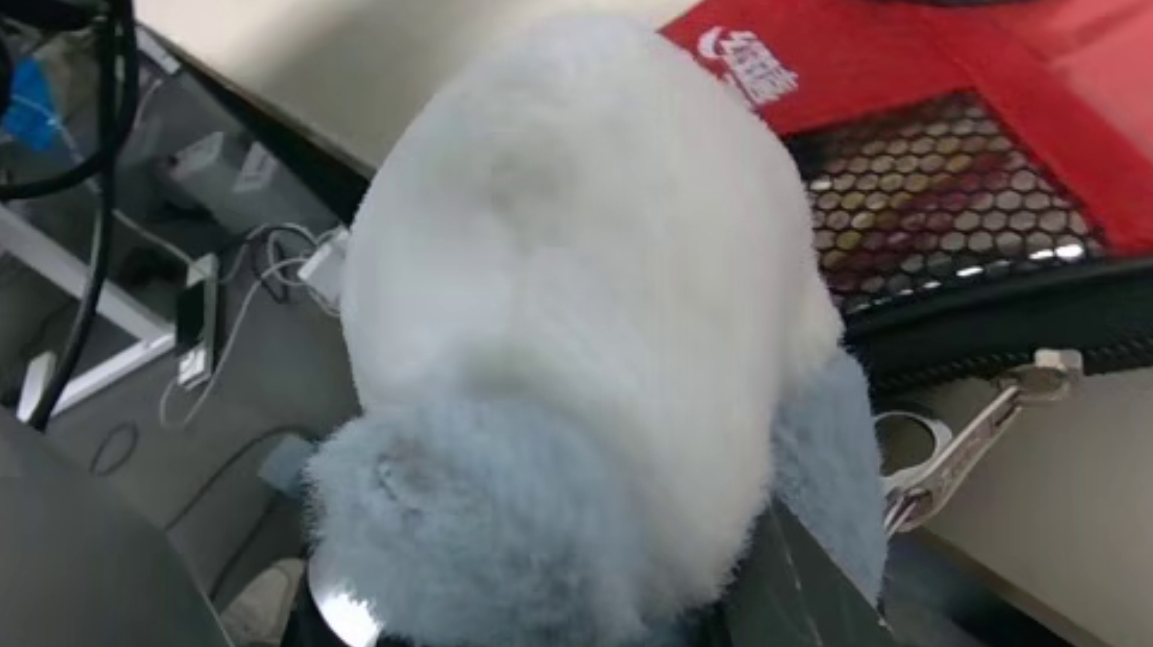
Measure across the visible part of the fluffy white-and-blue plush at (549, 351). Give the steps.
Actual size ≈ 4.9 cm
Opposite edges: (340, 312), (870, 412)
Size in pixels = √((870 - 340)² + (412 - 312)²) = 539 px
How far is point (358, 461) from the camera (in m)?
0.066
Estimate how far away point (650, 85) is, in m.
0.078
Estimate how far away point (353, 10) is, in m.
0.357
